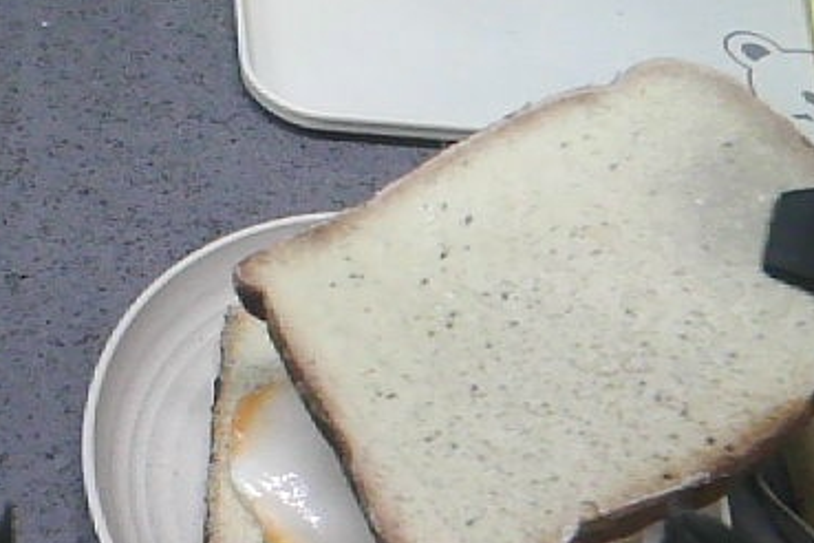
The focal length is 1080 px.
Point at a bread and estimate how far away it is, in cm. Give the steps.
Position in the image: (537, 345)
Opposite edges: (343, 462), (766, 228)
Apparent size = sqrt((766 - 343)^2 + (462 - 228)^2) = 483 px
Real size ≈ 11.2 cm
Distance = focal length * real size / apparent size = 1080 * 11.2 / 483 = 25.0 cm
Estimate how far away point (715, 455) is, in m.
0.231
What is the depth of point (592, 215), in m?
0.252
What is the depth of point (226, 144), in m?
0.431
